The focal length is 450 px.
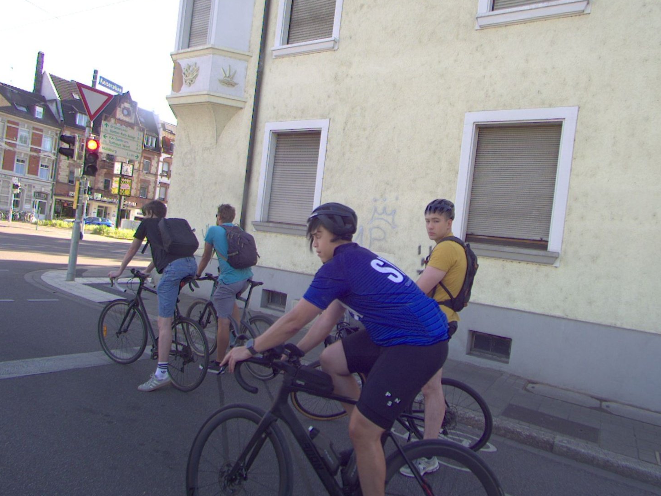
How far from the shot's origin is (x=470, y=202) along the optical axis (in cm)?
681

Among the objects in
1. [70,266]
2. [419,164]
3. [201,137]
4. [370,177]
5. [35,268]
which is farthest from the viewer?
[70,266]

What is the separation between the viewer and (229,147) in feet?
31.2

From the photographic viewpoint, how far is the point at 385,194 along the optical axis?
7.45 m

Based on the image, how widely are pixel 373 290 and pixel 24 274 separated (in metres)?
11.5

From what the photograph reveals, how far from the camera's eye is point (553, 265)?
19.6 ft

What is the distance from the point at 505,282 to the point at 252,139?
5.47 metres

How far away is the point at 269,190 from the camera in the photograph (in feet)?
29.4

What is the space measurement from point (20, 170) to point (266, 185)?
203ft

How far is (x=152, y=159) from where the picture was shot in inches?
2604

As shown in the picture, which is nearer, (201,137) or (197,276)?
(197,276)

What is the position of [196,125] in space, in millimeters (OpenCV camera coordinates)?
(-2906, -2557, 9891)

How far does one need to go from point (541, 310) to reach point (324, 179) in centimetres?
415

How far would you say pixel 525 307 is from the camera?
6.18m

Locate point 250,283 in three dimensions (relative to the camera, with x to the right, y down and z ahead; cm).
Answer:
(-91, 38, 515)

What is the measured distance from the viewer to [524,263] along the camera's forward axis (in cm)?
623

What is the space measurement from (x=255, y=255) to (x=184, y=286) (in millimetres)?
883

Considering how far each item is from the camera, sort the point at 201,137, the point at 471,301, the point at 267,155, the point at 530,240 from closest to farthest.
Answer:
1. the point at 471,301
2. the point at 530,240
3. the point at 267,155
4. the point at 201,137

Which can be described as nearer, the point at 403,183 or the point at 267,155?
the point at 403,183

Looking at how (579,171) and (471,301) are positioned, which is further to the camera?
(579,171)

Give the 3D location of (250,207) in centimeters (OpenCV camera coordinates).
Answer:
(-160, -77, 908)

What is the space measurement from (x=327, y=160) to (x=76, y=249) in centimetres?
1568

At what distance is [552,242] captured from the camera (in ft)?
19.8
